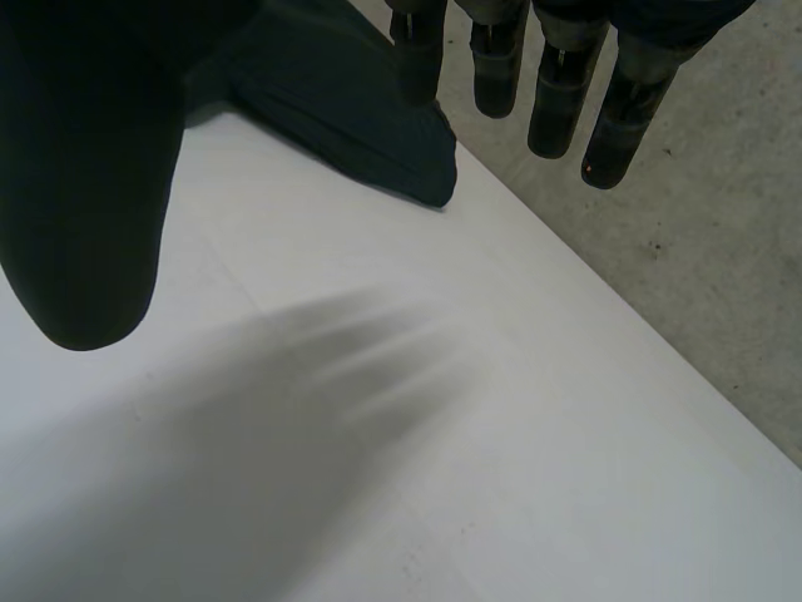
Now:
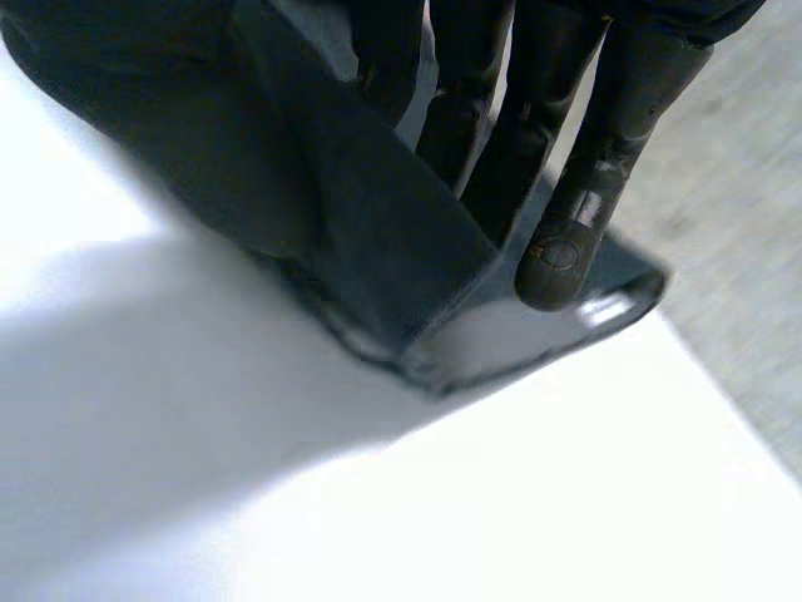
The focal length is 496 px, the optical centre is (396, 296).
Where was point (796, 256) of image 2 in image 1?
[756, 265]
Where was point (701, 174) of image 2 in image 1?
[667, 206]
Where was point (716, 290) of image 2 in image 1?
[696, 300]
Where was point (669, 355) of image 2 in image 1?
[662, 360]
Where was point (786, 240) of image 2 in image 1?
[745, 252]
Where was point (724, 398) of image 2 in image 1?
[718, 392]
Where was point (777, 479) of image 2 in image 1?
[773, 458]
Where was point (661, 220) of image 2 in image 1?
[640, 246]
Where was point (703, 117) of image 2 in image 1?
[661, 159]
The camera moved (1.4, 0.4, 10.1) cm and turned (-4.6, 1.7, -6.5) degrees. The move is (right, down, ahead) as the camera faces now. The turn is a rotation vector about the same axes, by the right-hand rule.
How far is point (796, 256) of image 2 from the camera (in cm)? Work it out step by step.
Match in image 1: (756, 265)
Lens distortion: small
Corrected for the turn = (756, 265) rotated by (4.6, -1.7, 6.5) degrees = (739, 266)
Parallax in x = 739 - 796 = -57 px
Pixels from centre = 739 - 396 = 343 px
Depth = (focal length * move right - pixels from centre * move ahead) / parallax = (496 * 1.4 - 343 * 10.1) / (-57) = (694.4 - 3464.3) / (-57) = -2769.9 / (-57) = 48.6 cm
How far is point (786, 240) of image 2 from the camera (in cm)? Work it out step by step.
Match in image 1: (745, 252)
Lens distortion: small
Corrected for the turn = (745, 252) rotated by (4.6, -1.7, 6.5) degrees = (731, 252)
Parallax in x = 731 - 786 = -55 px
Pixels from centre = 731 - 396 = 335 px
Depth = (focal length * move right - pixels from centre * move ahead) / parallax = (496 * 1.4 - 335 * 10.1) / (-55) = (694.4 - 3383.5) / (-55) = -2689.1 / (-55) = 48.9 cm
